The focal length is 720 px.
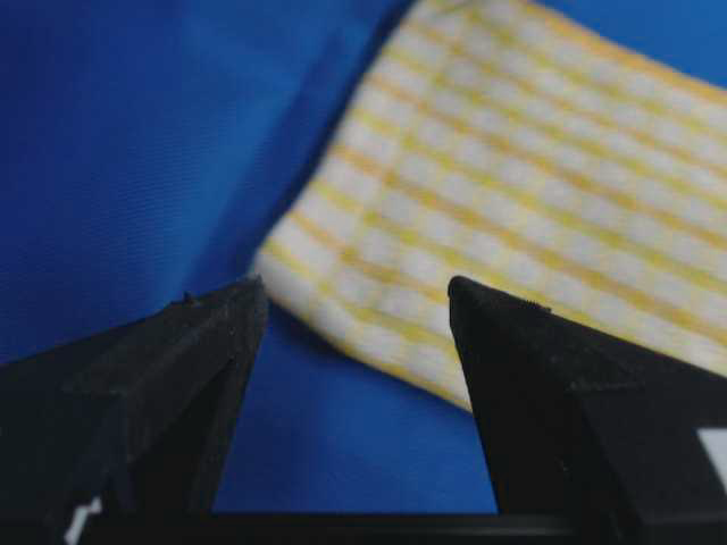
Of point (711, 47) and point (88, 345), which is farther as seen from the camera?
point (711, 47)

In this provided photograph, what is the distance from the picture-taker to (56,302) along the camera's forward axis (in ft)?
0.675

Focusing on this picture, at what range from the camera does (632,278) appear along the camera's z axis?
8.46 inches

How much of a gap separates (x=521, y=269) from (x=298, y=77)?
0.095 m

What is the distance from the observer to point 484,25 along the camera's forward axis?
0.803 ft

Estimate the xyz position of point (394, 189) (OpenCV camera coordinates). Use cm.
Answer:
(1.3, -2.4, 21.9)

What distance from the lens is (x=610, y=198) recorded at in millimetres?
224

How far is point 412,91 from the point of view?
233 mm

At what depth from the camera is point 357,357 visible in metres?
0.200

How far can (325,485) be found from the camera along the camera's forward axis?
19.1 centimetres

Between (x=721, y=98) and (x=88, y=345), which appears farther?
(x=721, y=98)

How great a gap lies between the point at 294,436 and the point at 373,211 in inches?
2.73

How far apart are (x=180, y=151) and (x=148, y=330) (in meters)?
0.129

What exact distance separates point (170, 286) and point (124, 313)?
15mm

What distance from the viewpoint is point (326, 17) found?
0.800ft

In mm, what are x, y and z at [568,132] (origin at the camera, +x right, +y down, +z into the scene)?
(70, -44, 232)

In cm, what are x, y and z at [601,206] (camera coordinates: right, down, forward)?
(7.8, -1.9, 22.3)

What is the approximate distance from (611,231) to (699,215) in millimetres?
29

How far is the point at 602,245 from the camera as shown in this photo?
0.218 metres

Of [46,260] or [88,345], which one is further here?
[46,260]
